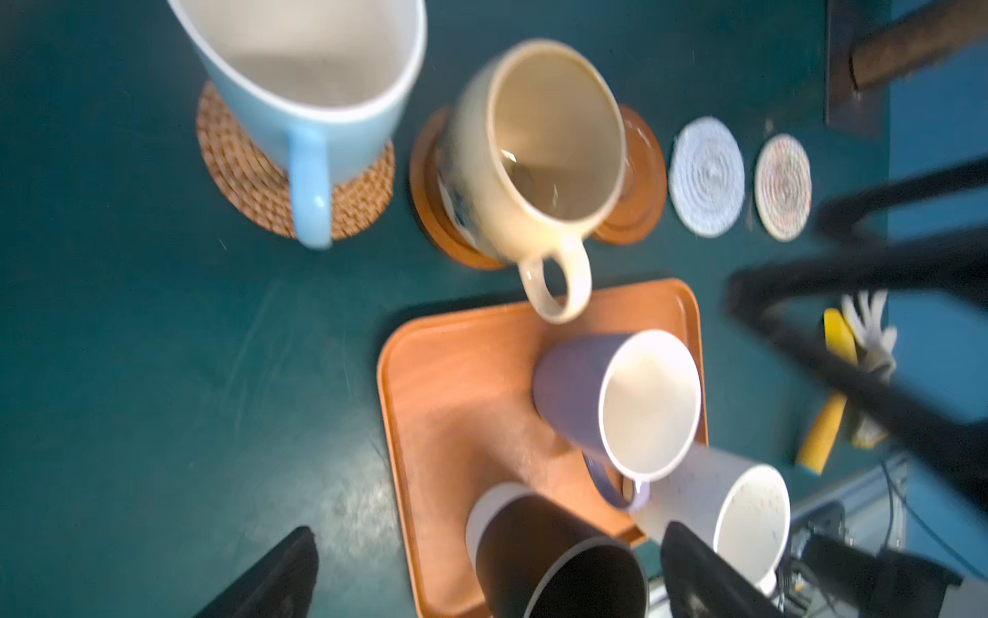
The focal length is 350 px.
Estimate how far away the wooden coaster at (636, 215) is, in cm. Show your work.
Physical size ≈ 10.2 cm
Edge pixels: (623, 244), (648, 127)
Size in the image = √((648 - 623)² + (244 - 127)²) = 120 px
Distance from the camera = focal length · physical size / size in the image = 350 · 10.2 / 120 = 29.7 cm
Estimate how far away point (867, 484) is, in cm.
50.1
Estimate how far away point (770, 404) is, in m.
0.409
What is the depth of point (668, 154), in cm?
32.9
